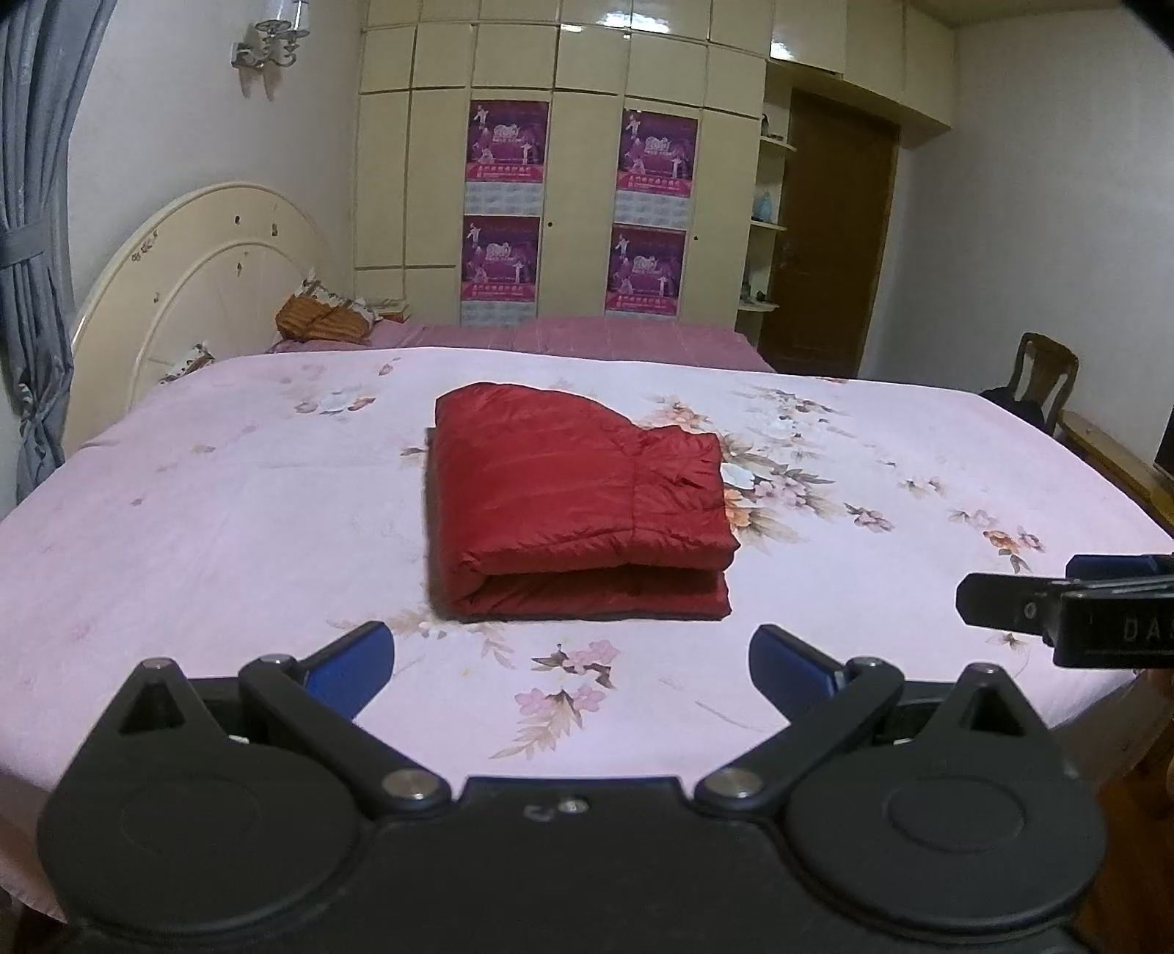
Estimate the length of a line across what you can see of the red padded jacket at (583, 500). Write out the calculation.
Actual size ≈ 26.9 cm
Opposite edges: (425, 502), (725, 500)
Apparent size = √((725 - 425)² + (502 - 500)²) = 300 px
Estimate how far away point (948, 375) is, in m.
2.738
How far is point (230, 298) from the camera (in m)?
1.368
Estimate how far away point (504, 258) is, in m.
2.662
